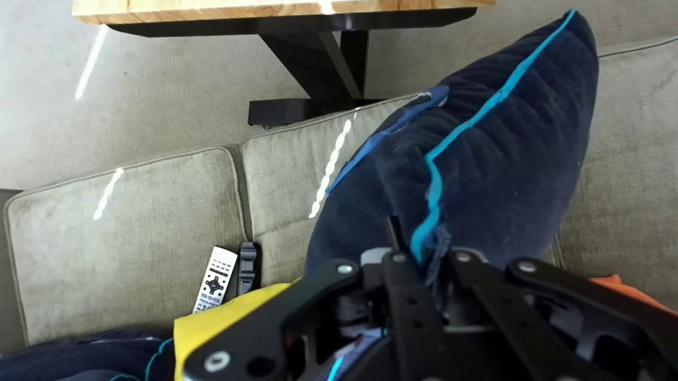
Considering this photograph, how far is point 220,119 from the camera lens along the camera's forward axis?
52.91 inches

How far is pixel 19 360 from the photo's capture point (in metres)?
0.750

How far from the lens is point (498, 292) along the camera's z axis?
10.2 centimetres

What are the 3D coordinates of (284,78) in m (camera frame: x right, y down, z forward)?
(-0.189, -0.385, 1.294)

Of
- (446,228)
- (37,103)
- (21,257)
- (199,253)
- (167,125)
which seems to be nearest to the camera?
(446,228)

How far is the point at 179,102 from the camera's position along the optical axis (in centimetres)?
138.7

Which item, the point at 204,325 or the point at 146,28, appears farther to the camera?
the point at 204,325

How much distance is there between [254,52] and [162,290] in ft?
2.816

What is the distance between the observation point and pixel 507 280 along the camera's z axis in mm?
118

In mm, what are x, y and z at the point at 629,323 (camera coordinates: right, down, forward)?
(71, 32, 96)

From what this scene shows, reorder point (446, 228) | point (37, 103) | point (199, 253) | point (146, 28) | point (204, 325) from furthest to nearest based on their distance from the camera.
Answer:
1. point (37, 103)
2. point (199, 253)
3. point (204, 325)
4. point (146, 28)
5. point (446, 228)

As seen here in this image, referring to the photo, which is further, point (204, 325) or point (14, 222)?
point (14, 222)

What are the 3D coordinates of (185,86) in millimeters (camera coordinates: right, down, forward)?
(-556, -382, 1386)

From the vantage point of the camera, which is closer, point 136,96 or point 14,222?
point 14,222

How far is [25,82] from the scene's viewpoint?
157.5cm

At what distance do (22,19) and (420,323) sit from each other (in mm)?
2171

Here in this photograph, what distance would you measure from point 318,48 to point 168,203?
1.480 ft

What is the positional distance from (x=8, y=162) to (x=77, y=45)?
1.765 ft

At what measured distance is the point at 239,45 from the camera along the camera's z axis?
1340 millimetres

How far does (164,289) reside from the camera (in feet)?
2.654

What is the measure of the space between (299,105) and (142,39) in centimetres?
76.9

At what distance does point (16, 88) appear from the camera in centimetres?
158.1

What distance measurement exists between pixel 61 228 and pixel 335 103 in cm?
68.3
